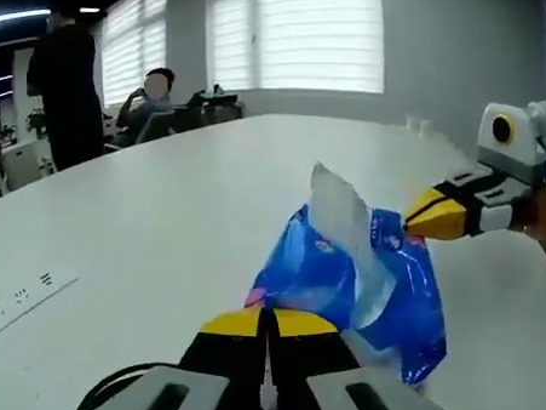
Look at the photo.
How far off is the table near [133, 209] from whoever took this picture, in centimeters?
38.5 centimeters.

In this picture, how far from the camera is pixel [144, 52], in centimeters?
262.2 centimeters.

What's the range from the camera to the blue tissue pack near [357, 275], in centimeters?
12.8 centimeters.

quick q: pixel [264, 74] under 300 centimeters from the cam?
Yes.

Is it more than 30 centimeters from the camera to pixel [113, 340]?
No.

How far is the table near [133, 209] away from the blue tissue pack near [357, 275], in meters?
0.380 meters.

